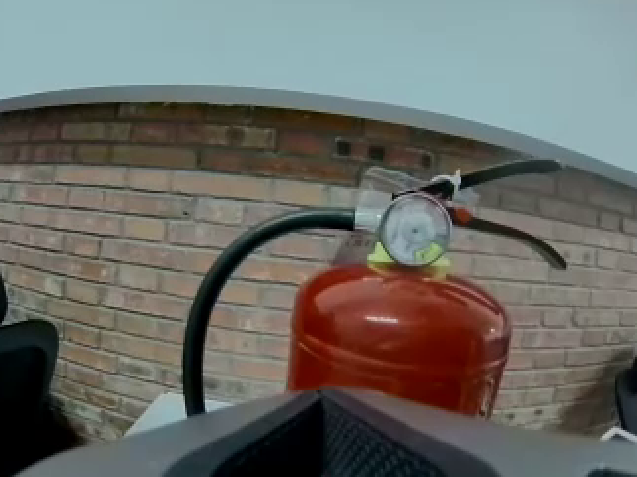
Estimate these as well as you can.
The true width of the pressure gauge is 3.7 centimeters.
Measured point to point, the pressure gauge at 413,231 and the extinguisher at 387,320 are 4.8 centimeters apart.
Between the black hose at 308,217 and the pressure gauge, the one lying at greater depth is the black hose.
